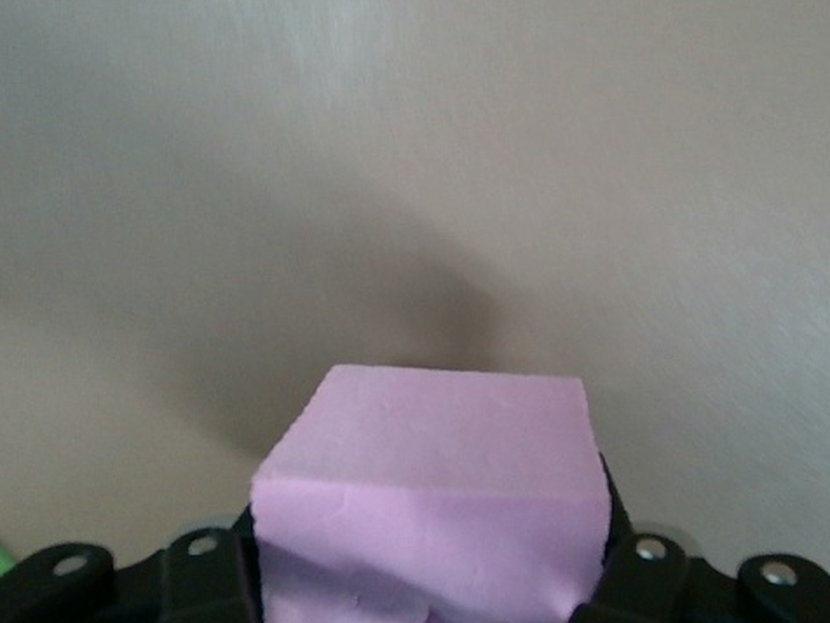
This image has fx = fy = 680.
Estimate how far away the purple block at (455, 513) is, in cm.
11.7
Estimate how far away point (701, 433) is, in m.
0.21
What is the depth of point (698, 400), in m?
0.21
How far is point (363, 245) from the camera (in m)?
0.20
